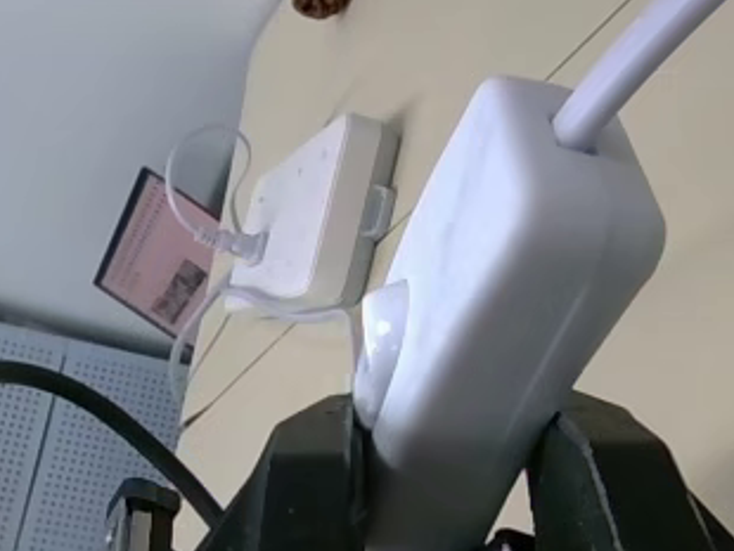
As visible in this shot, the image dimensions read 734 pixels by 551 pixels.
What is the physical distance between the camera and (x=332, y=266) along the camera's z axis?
424 mm

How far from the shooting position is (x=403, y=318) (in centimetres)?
8.5

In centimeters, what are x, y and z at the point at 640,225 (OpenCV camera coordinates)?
(2.1, -0.4, 7.2)

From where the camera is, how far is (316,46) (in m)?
0.657

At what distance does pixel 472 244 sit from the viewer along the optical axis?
7.6 centimetres

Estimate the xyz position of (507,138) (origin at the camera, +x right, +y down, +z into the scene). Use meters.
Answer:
(0.011, -0.011, 0.076)

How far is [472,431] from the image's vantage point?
0.268 ft

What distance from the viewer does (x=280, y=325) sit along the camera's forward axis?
53.4 centimetres

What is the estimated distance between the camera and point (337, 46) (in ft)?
2.012

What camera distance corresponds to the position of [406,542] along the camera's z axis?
9.2cm

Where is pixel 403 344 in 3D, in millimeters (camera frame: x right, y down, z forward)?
(3, 6, 84)

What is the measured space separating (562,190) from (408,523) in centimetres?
3.6

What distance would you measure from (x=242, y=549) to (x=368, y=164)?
0.378 m

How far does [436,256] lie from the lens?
83 mm
